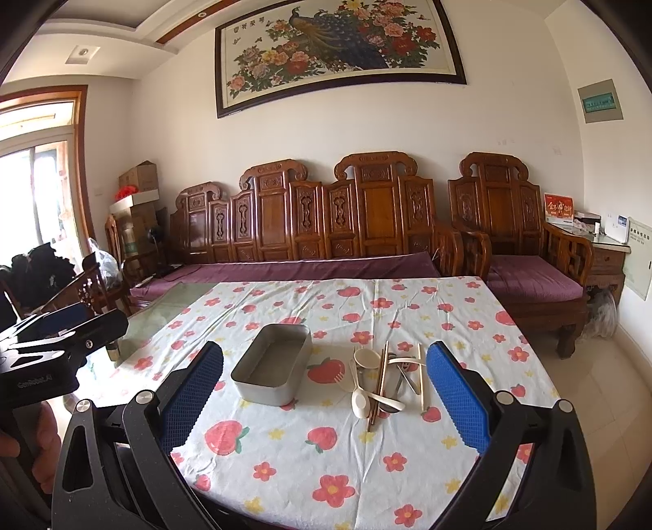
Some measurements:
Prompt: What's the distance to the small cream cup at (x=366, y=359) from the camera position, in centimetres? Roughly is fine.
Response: 52

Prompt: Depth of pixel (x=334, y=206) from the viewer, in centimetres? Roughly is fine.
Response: 154

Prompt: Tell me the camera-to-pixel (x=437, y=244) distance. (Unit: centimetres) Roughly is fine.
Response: 133

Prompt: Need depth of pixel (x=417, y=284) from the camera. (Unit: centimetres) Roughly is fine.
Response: 84

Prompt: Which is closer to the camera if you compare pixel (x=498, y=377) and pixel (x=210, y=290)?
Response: pixel (x=498, y=377)

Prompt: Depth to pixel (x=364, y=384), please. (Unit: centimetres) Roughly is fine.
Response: 45

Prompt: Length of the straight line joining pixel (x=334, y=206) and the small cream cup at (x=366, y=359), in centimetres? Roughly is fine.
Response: 119

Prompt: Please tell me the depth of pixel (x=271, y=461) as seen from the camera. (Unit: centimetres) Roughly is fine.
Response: 31

